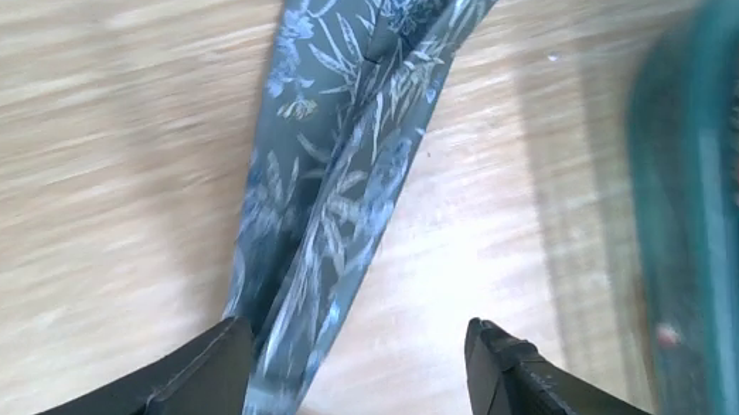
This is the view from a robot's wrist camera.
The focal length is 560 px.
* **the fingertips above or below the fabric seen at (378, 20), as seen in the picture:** below
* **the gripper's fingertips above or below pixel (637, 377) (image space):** above
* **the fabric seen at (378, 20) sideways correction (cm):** 0.7 right
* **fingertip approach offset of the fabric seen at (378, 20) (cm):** 14.1
